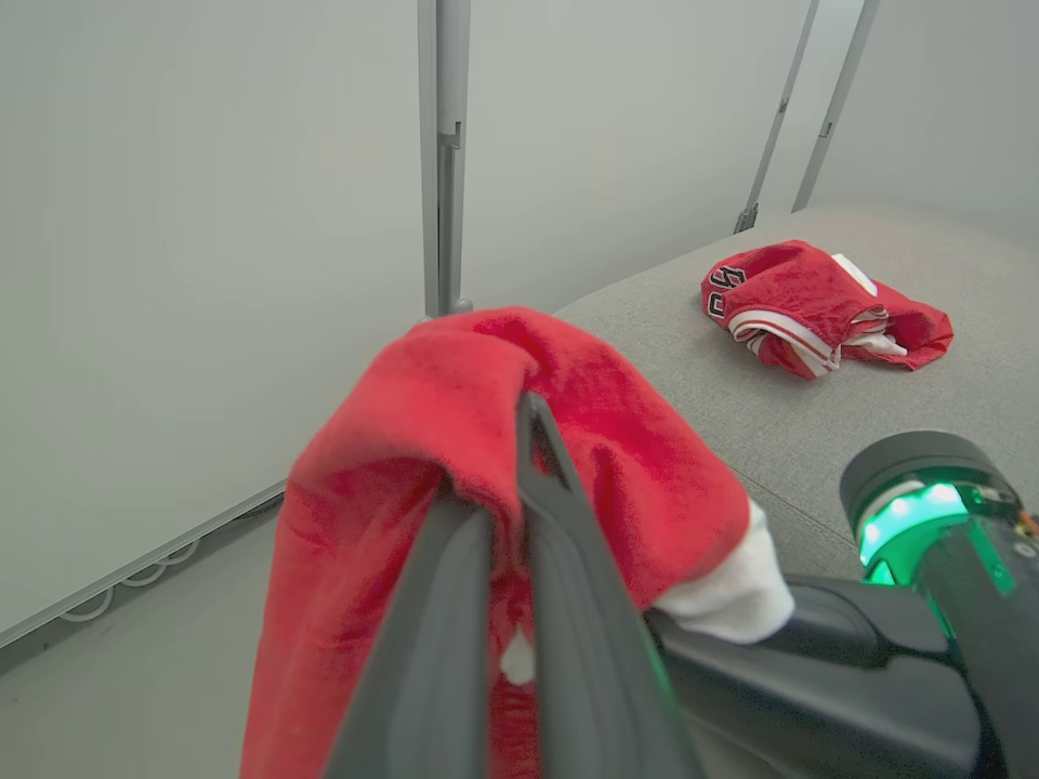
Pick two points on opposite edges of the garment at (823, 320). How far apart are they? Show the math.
Real size ≈ 19.0 cm
Edge pixels: (721, 262), (899, 364)
Apparent size = √((899 - 721)² + (364 - 262)²) = 205 px
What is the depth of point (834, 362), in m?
0.452
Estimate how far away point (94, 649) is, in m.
0.592
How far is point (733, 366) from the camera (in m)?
0.498
